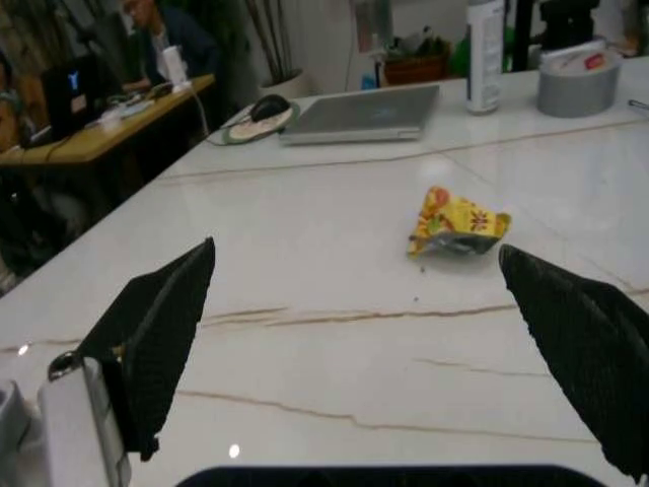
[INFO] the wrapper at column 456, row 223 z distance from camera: 0.364 meters.
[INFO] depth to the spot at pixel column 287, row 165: 0.657 meters.
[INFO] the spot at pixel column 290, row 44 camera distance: 2.690 meters.
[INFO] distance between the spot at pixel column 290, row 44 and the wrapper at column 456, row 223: 2.662 meters.
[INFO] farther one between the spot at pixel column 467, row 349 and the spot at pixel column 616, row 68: The spot at pixel column 616, row 68.
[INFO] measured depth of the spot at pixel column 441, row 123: 0.612 meters.
